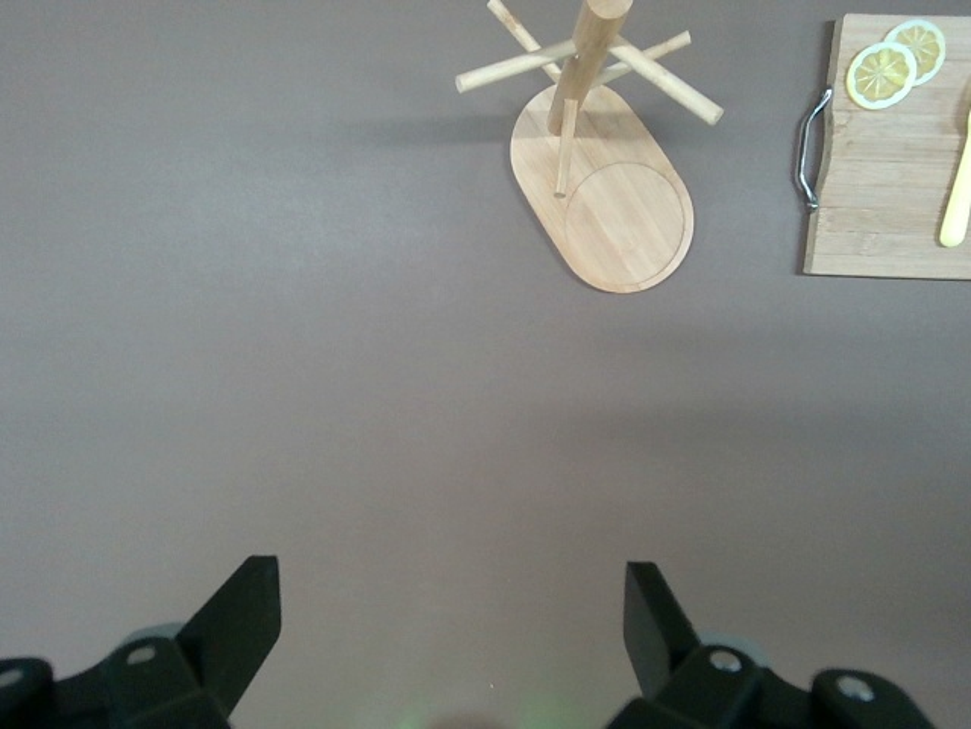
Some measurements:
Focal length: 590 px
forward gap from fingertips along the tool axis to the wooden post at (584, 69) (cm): 23.2
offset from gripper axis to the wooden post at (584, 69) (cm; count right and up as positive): [+7.0, +23.6]
